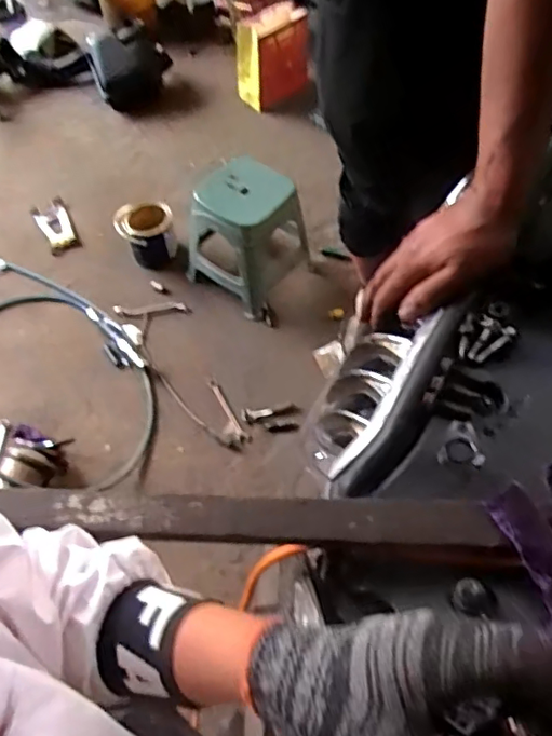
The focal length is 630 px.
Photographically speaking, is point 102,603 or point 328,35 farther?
point 328,35

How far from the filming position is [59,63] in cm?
253.9

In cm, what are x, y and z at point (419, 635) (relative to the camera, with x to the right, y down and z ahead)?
(6.2, 11.6, 26.9)

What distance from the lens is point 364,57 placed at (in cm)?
88.3

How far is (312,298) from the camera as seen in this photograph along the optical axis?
74.90 inches

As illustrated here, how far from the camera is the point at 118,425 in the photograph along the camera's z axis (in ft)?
5.54

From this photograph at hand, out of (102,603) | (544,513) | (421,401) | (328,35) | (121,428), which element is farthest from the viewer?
(121,428)

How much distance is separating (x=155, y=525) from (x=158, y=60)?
7.903 feet

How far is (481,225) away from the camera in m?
0.55

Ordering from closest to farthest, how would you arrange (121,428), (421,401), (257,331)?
(421,401) → (121,428) → (257,331)

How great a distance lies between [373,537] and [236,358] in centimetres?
138.3

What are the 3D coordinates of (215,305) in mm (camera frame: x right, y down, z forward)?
(-183, -184, 1897)

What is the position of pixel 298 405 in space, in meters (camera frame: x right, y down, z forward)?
(0.061, 0.103, 1.718)

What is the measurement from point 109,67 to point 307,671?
2.60 m

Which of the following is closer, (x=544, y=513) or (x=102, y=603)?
(x=102, y=603)

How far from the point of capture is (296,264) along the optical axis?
1.93 metres

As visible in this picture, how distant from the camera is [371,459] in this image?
49.8 centimetres

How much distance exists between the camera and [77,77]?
2497 mm

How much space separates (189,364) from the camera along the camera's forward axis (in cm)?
179.7

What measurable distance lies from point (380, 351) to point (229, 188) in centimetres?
126.9

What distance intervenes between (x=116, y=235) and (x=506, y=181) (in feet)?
5.50

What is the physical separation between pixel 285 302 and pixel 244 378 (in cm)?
28.9

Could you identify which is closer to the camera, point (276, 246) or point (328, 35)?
point (328, 35)
